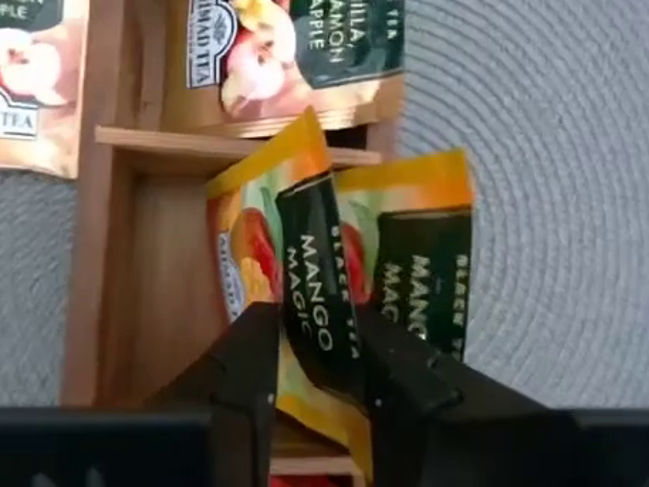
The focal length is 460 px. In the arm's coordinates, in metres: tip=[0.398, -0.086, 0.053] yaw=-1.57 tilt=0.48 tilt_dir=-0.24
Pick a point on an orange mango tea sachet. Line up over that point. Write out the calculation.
Orange mango tea sachet: at (288, 283)
Spot straight below the gripper: (307, 312)
Error right in the image ≈ -0.007 m
Error up in the image ≈ 0.007 m
Image right, in the arm's axes = (cos(yaw), sin(yaw)) = (cos(-1.57), sin(-1.57)) = (0.001, -1.000)
Image up, in the arm's axes = (-sin(yaw), cos(yaw)) = (1.000, 0.001)
Move = error right × image right + error up × image up = -0.007 × (0.001, -1.000) + 0.007 × (1.000, 0.001) = (0.007, 0.007) m
Target = tip + move = (0.398, -0.086) + (0.007, 0.007) = (0.405, -0.079) m
Length of the move = √(0.007² + 0.007²) = 0.010 m
Lined up before the move (within 0.02 m)? 0.010 < 0.02, so yes
